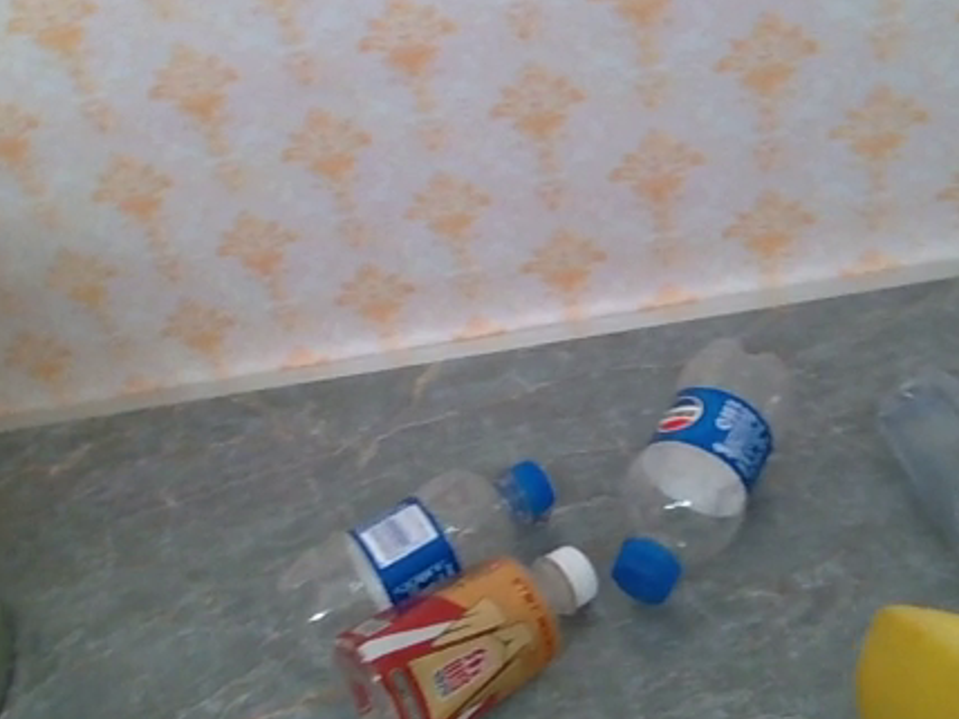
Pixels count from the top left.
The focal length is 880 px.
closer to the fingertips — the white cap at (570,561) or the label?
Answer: The label
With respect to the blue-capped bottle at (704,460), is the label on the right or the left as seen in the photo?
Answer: Left
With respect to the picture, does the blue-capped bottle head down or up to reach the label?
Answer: Down
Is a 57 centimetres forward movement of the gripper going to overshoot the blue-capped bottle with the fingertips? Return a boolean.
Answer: True
